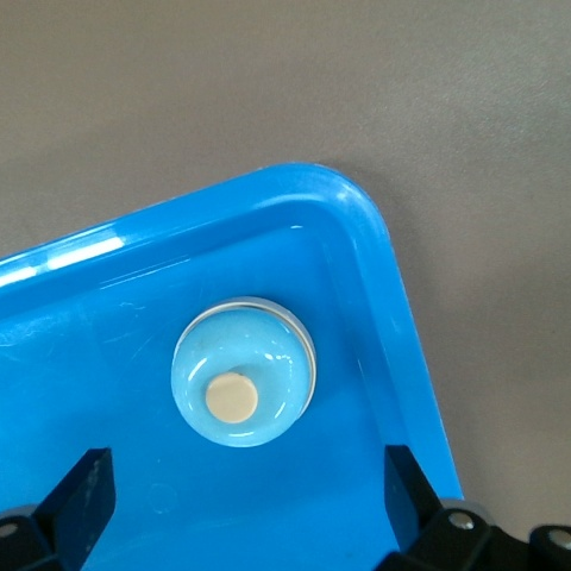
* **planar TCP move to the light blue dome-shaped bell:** left by 0.3 centimetres; up by 2.5 centimetres
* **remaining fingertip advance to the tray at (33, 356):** 6.4 centimetres
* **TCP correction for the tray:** left by 10.8 centimetres; up by 1.9 centimetres
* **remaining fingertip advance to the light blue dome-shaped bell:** 1.5 centimetres
